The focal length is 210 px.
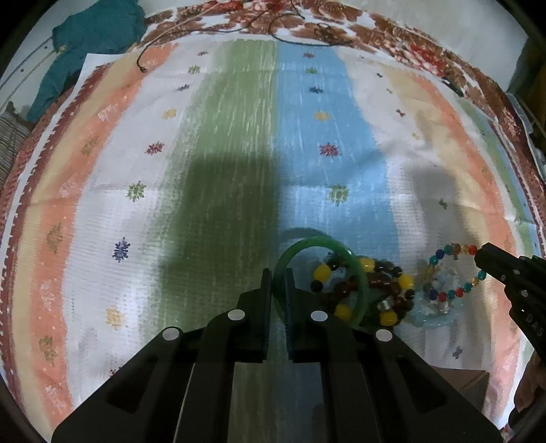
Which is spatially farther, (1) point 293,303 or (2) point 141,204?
(2) point 141,204

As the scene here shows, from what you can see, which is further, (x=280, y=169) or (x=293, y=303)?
(x=280, y=169)

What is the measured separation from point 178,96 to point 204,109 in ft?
0.194

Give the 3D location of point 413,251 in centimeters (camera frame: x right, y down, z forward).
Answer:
(12.9, 2.5, 16.8)

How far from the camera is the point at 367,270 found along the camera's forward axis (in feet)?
0.523

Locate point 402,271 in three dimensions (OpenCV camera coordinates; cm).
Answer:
(11.3, 4.2, 16.1)

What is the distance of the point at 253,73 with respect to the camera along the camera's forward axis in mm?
253

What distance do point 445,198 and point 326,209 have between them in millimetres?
164

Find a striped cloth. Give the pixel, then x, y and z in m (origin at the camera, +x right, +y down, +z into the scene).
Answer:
[239, 153], at (-0.037, -0.070, 0.194)

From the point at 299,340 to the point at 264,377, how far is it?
0.294ft

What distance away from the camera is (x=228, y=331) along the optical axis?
0.217ft

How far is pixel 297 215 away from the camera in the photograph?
17.4 centimetres

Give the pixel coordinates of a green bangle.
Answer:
(341, 247)

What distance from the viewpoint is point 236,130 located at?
0.675 feet

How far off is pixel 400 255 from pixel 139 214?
239mm

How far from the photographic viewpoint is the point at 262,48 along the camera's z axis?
29.2 centimetres

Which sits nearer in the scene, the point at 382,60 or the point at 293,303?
the point at 293,303

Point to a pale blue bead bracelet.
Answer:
[430, 311]

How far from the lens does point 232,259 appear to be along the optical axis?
155mm

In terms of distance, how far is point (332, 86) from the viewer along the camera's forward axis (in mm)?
256
